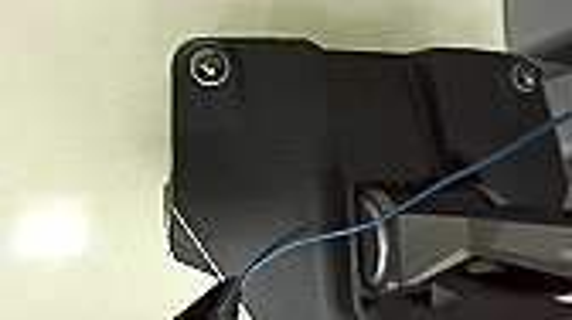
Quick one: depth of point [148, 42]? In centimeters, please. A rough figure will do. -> 71 cm
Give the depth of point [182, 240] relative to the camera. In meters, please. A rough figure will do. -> 0.40 m
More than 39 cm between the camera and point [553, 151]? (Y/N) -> Y
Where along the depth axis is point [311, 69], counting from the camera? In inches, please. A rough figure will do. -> 18 in
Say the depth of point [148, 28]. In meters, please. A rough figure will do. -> 0.71 m
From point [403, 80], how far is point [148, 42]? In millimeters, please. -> 560 mm
